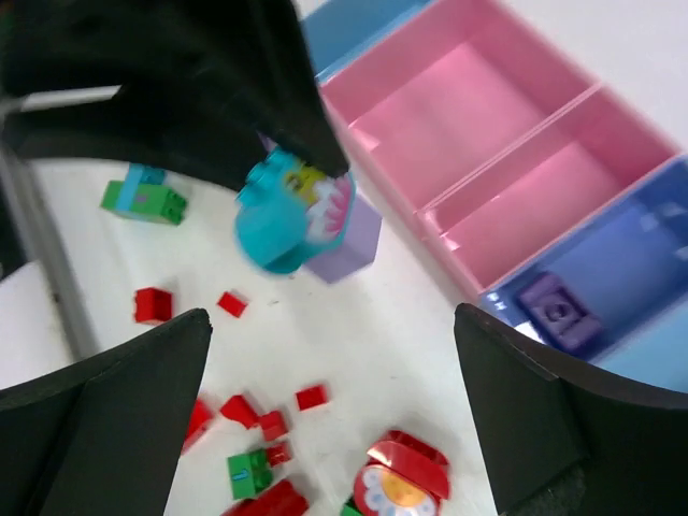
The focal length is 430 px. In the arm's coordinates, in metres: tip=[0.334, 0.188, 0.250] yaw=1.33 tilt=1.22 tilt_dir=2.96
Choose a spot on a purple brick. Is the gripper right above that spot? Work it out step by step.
Purple brick: pixel (335, 263)
Where the gripper would land: (387, 372)
Offset right in the picture ≈ -0.004 m
Offset up in the picture ≈ 0.031 m
Picture right, in the arm's axes = (cos(yaw), sin(yaw)) = (cos(1.33), sin(1.33)) = (0.238, 0.971)
Picture up, in the arm's axes = (-sin(yaw), cos(yaw)) = (-0.971, 0.238)
Move = offset right × picture right + offset up × picture up = -0.004 × (0.238, 0.971) + 0.031 × (-0.971, 0.238) = (-0.031, 0.003) m
New position = tip + move = (0.334, 0.188) + (-0.031, 0.003) = (0.303, 0.191) m
Distance to move = √((-0.031)² + 0.003²) = 0.031 m
Lined up (within 0.02 m)? 0.031 ≥ 0.02, so no
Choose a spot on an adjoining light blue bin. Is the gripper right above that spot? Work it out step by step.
Adjoining light blue bin: pixel (345, 27)
Where the gripper would land: (387, 372)
Offset right in the picture ≈ -0.023 m
Offset up in the picture ≈ 0.329 m
Picture right, in the arm's axes = (cos(yaw), sin(yaw)) = (cos(1.33), sin(1.33)) = (0.238, 0.971)
Picture up, in the arm's axes = (-sin(yaw), cos(yaw)) = (-0.971, 0.238)
Move = offset right × picture right + offset up × picture up = -0.023 × (0.238, 0.971) + 0.329 × (-0.971, 0.238) = (-0.325, 0.056) m
New position = tip + move = (0.334, 0.188) + (-0.325, 0.056) = (0.009, 0.244) m
Distance to move = √((-0.325)² + 0.056²) = 0.330 m
Lined up (within 0.02 m)? 0.330 ≥ 0.02, so no
